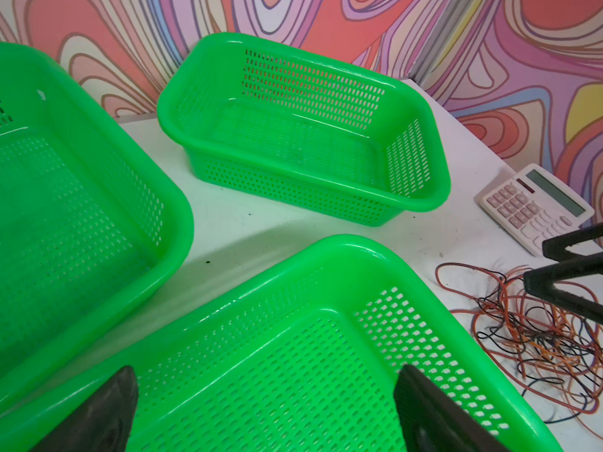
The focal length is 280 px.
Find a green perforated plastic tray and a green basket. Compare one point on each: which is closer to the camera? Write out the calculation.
Green perforated plastic tray: at (293, 127), depth ≈ 50.4 cm
Green basket: at (29, 224), depth ≈ 32.0 cm
Depths: 32.0 < 50.4
Closer to the camera: green basket
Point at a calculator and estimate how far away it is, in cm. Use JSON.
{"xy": [534, 205], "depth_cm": 47.9}
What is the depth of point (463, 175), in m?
0.527
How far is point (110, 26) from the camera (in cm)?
38.2
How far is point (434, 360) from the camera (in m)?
0.257
